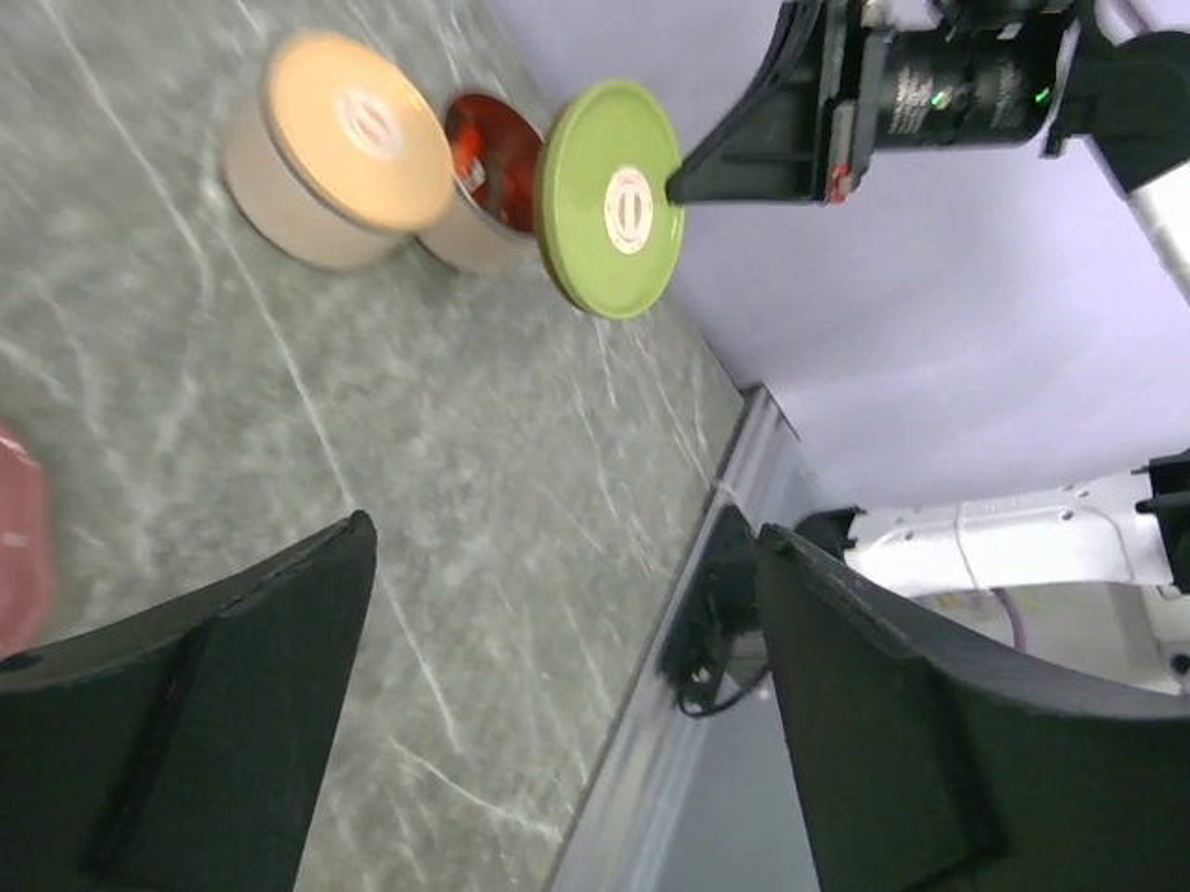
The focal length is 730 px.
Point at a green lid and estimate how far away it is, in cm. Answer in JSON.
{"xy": [608, 231], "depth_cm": 36.9}
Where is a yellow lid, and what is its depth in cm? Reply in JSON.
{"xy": [357, 129], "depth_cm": 40.9}
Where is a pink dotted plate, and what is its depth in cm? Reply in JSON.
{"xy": [34, 590], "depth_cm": 28.5}
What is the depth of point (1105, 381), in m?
0.700
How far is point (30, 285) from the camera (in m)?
0.330
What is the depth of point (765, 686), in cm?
68.9
